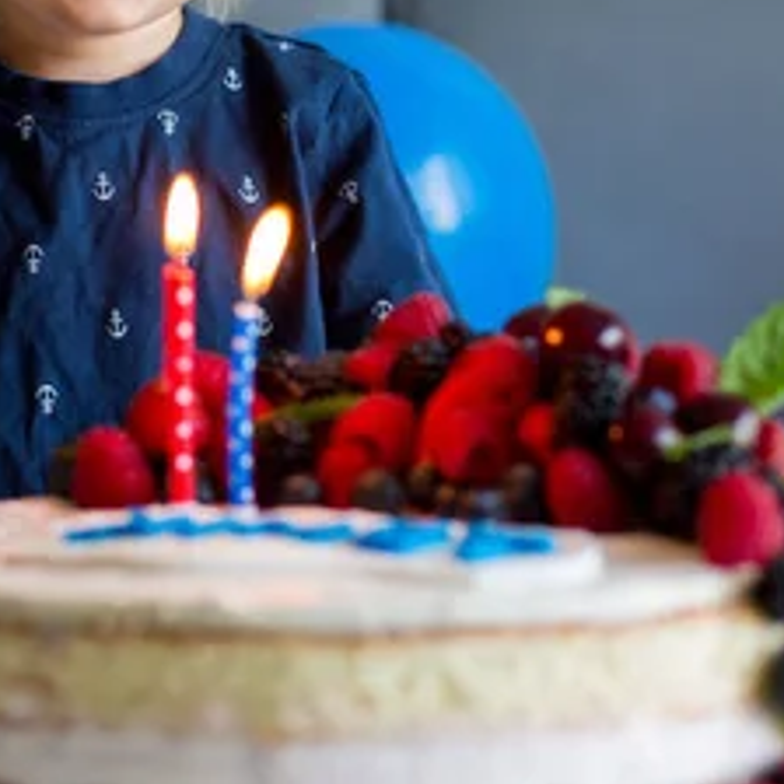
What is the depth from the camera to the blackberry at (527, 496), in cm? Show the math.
Opposite edges: (520, 463), (528, 523)
Physical size parallel to the image plane ≈ 2.0 cm
Size in the image = √((528 - 520)² + (523 - 463)²) = 61 px
Focal length ≈ 2850 px
Distance = focal length × physical size / size in the image = 2850 × 2.0 / 61 = 93.4 cm
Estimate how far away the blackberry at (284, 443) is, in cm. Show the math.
Opposite edges: (275, 412), (275, 481)
Physical size parallel to the image plane ≈ 2.5 cm
Size in the image = 481 - 412 = 69 px
Distance = focal length × physical size / size in the image = 2850 × 2.5 / 69 = 103.3 cm
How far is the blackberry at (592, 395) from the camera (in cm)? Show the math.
Opposite edges: (604, 358), (575, 443)
Physical size parallel to the image plane ≈ 2.9 cm
Size in the image = √((604 - 575)² + (443 - 358)²) = 90 px
Distance = focal length × physical size / size in the image = 2850 × 2.9 / 90 = 91.8 cm
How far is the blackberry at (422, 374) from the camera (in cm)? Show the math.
Opposite edges: (439, 338), (407, 397)
Physical size parallel to the image plane ≈ 2.4 cm
Size in the image = √((439 - 407)² + (397 - 338)²) = 67 px
Distance = focal length × physical size / size in the image = 2850 × 2.4 / 67 = 102.1 cm
